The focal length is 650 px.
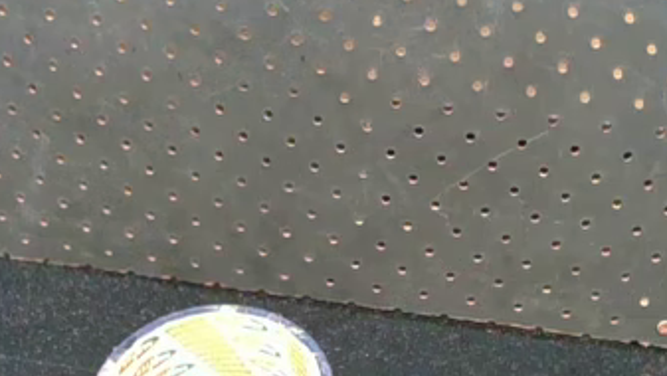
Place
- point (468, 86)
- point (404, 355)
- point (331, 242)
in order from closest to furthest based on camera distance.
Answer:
point (468, 86) < point (404, 355) < point (331, 242)

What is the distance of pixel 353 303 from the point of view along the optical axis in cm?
36.3

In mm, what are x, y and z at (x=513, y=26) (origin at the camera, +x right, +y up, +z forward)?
(83, 74, 296)

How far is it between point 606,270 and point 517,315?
5.3cm

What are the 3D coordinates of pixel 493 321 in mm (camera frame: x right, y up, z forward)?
(88, -73, 349)

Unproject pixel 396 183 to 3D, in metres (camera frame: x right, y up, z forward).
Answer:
(0.033, 0.002, 0.334)

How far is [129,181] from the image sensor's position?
365 mm

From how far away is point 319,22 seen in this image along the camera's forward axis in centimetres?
31.4

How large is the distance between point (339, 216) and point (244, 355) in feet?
0.300

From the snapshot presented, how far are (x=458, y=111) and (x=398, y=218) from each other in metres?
0.065

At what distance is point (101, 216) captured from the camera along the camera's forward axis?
0.376m

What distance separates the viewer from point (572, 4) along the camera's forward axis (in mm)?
287

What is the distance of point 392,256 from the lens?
34.8cm

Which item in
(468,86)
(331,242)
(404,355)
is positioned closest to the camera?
(468,86)

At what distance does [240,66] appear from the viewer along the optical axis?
0.330 meters

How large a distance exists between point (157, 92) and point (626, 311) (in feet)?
0.892

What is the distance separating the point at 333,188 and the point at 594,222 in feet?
0.441

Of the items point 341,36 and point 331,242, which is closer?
point 341,36

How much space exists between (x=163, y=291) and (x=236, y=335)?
0.101 m

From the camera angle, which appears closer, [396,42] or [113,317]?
[396,42]

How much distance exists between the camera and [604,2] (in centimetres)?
28.4

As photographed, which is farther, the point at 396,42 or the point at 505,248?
the point at 505,248

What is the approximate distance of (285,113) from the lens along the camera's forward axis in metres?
0.333
